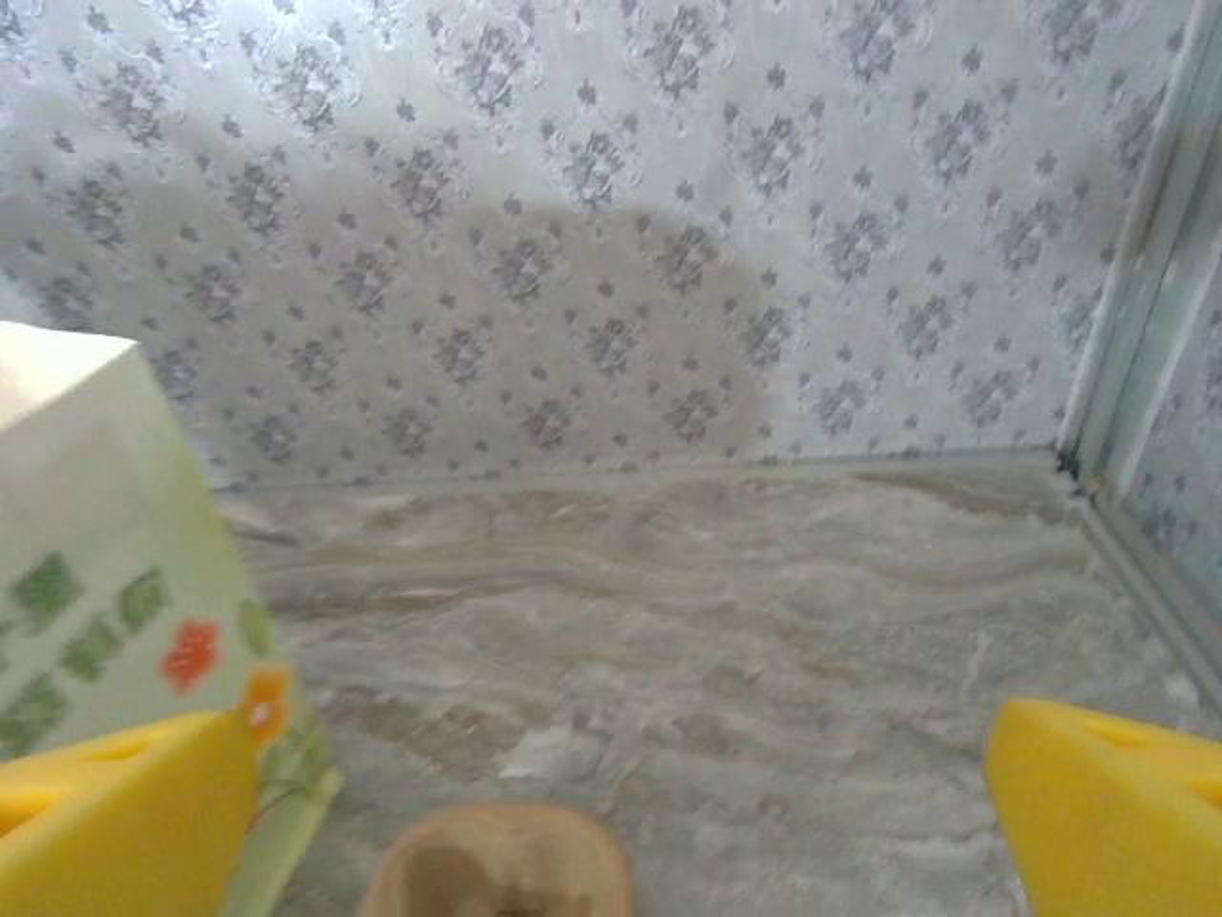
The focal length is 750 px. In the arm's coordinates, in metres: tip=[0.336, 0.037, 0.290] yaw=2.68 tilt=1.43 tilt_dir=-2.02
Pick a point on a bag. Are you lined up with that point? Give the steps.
Bag: pixel (134, 619)
Where the gripper would land, going straight down: below the picture
Offset right in the picture ≈ -0.176 m
Offset up in the picture ≈ 0.124 m
Picture right, in the arm's axes = (cos(yaw), sin(yaw)) = (cos(2.68), sin(2.68)) = (-0.895, 0.445)
Picture up, in the arm's axes = (-sin(yaw), cos(yaw)) = (-0.445, -0.895)
Move = offset right × picture right + offset up × picture up = -0.176 × (-0.895, 0.445) + 0.124 × (-0.445, -0.895) = (0.102, -0.189) m
Target = tip + move = (0.336, 0.037) + (0.102, -0.189) = (0.438, -0.152) m
Distance to move = √(0.102² + (-0.189)²) = 0.215 m
Lined up (within 0.02 m)? 0.215 ≥ 0.02, so no
